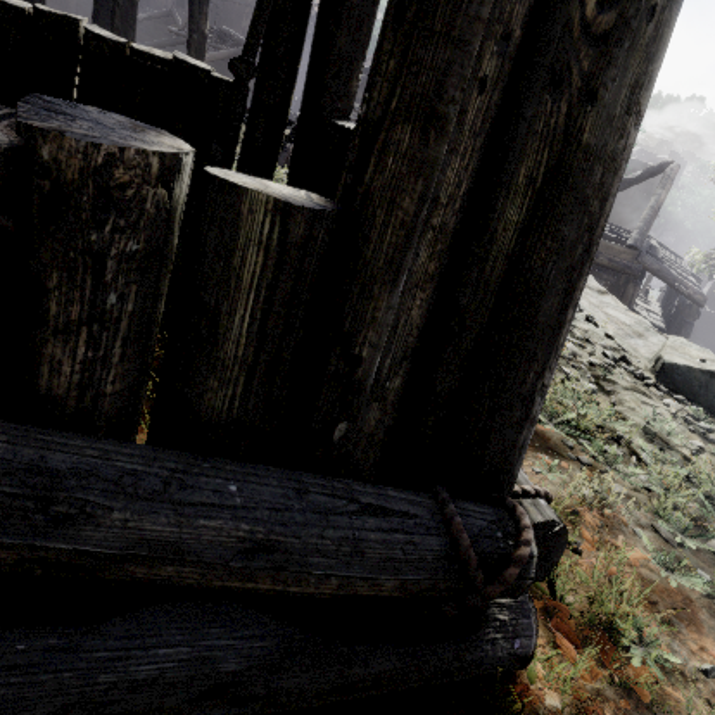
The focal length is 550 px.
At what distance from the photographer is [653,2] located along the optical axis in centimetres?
106

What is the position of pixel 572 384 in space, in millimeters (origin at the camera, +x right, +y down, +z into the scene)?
(1394, 156, 3482)

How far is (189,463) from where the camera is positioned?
1079 mm

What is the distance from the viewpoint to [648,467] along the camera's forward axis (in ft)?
9.49

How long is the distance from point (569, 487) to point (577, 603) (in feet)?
2.37

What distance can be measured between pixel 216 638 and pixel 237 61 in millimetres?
2717

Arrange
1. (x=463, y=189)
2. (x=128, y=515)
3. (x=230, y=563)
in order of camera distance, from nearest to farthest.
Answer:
(x=128, y=515) < (x=230, y=563) < (x=463, y=189)

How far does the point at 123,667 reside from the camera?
1144mm

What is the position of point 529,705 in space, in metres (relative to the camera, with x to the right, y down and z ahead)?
(0.49, 0.96, 1.62)

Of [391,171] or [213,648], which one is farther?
[213,648]

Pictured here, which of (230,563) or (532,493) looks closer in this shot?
(230,563)

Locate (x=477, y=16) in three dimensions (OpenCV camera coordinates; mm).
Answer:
(229, -650, 970)

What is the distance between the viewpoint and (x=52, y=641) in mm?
1122

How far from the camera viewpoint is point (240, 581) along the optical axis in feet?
3.63

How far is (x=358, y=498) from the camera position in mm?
1198

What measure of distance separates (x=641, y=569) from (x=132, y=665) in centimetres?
196

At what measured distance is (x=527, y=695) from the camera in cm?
160

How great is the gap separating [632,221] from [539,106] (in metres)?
42.5

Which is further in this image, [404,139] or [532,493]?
[532,493]

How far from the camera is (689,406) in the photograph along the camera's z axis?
3.93m

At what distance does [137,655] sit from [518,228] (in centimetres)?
119

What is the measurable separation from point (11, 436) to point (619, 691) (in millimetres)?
1797

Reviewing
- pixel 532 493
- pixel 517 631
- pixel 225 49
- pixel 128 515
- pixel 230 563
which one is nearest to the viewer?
pixel 128 515
